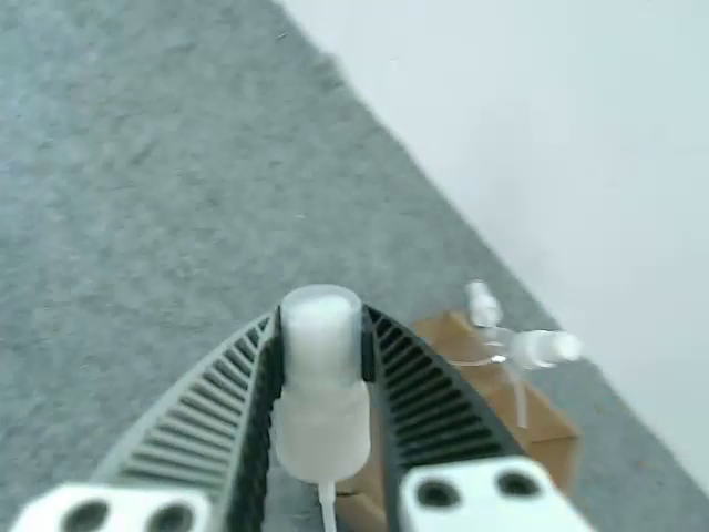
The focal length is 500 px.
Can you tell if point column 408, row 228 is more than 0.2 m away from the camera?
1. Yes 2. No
1
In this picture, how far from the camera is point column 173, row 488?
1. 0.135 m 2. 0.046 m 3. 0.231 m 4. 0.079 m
4
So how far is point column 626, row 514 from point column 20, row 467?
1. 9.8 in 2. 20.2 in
2
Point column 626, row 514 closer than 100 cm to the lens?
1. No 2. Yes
2
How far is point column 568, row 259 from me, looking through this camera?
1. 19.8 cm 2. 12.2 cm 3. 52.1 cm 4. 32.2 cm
3
